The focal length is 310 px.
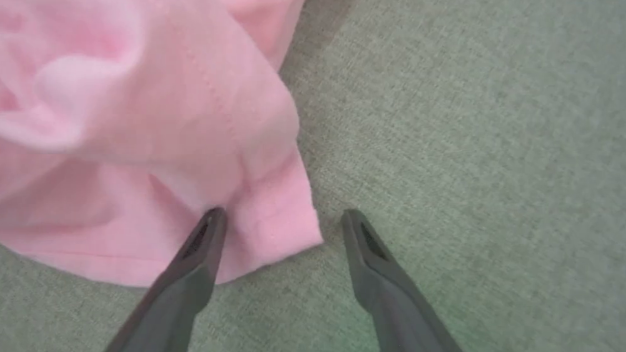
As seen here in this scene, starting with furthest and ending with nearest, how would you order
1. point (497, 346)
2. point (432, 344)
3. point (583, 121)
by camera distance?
point (583, 121) > point (497, 346) > point (432, 344)

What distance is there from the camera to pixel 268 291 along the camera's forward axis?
3.89 inches

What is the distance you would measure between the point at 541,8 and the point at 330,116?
9.8cm

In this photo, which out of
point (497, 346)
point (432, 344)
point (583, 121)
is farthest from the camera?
point (583, 121)

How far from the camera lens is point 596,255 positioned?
0.105m

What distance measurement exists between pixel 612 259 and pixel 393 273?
8.2cm

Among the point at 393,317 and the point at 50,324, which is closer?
the point at 393,317

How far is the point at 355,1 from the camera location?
0.129m

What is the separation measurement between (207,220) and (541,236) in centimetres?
11.1

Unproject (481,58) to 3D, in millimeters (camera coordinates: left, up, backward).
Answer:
(-62, 44, -123)

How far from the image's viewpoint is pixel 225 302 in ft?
0.321

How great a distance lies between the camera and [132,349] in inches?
2.18

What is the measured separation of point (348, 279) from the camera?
0.329 ft

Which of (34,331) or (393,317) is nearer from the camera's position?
(393,317)

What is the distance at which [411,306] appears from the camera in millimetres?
71

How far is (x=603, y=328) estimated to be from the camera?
0.319 ft

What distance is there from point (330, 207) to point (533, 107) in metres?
0.082

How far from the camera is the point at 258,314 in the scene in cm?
9.7

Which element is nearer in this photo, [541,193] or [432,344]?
[432,344]

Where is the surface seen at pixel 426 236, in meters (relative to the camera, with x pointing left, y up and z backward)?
(-0.037, -0.020, -0.104)

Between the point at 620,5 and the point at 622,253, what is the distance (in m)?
0.104

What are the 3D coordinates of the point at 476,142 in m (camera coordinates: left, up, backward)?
(-0.057, 0.011, -0.113)

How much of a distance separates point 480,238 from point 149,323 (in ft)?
0.332
